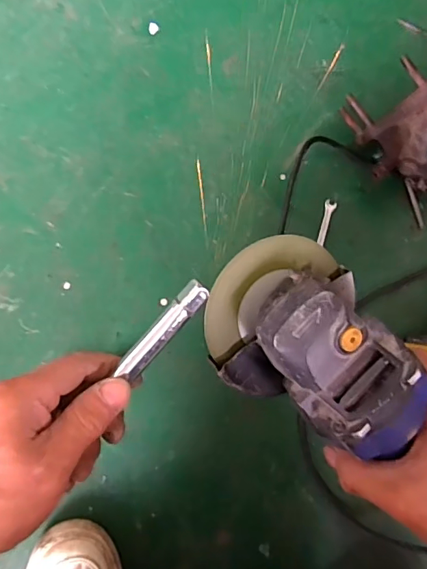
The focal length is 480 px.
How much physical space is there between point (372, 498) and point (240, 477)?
29.1 centimetres

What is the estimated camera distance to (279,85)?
0.614 m

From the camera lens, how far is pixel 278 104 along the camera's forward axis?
0.611 metres

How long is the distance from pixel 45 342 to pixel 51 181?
0.195 metres

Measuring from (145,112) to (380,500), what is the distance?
506 mm

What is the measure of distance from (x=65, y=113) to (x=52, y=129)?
0.085 feet

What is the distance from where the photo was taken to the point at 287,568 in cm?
53.5

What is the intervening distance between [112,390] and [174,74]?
463 mm

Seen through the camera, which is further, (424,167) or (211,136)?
(211,136)

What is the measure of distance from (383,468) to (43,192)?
48.5 centimetres

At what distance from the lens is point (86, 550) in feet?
1.626

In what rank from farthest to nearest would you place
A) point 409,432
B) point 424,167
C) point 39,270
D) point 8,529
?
point 39,270 > point 424,167 > point 409,432 > point 8,529

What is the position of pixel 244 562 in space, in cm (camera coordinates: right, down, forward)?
(3.5, 31.1, 53.6)

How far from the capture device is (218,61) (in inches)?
24.24

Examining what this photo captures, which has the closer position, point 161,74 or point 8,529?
point 8,529

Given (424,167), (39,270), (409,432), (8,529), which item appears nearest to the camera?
(8,529)

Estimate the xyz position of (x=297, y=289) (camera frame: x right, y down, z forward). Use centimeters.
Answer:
(5.0, 0.3, 27.9)

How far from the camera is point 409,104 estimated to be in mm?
517

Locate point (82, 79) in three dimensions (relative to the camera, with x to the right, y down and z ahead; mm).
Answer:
(-163, -255, 602)

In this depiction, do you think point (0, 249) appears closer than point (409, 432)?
No

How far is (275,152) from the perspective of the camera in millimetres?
599

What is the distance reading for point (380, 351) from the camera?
26.9 centimetres

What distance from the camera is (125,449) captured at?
554 mm
